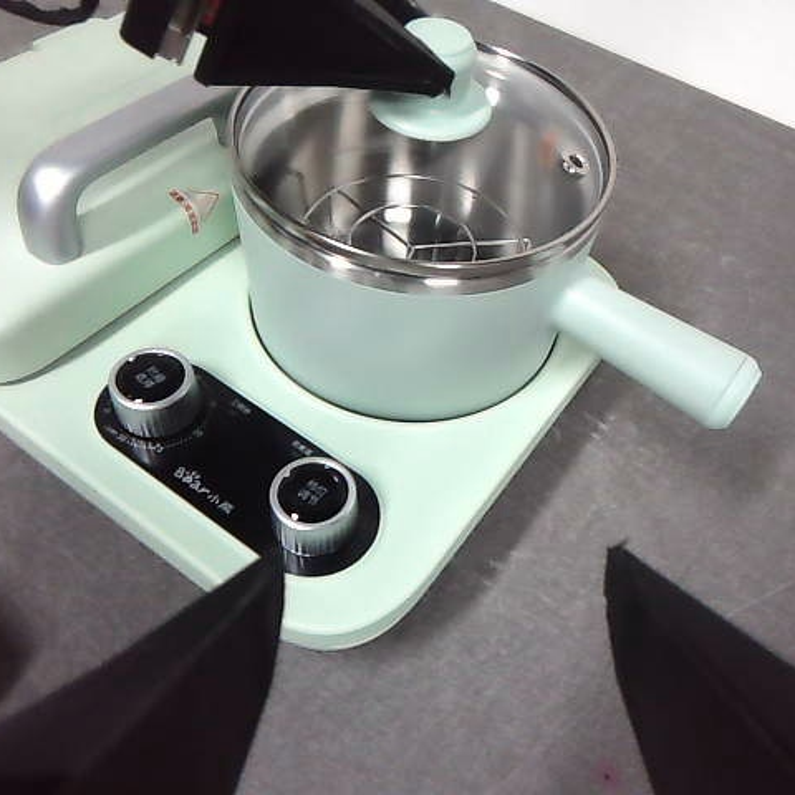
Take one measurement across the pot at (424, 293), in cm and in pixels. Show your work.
True span ~ 15.7 cm
Edge pixels: (491, 405), (498, 50)
Apparent span = sqrt((498 - 491)**2 + (405 - 50)**2) = 355 px
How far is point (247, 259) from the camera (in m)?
0.320
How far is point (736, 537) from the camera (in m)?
0.380
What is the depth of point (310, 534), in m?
0.279
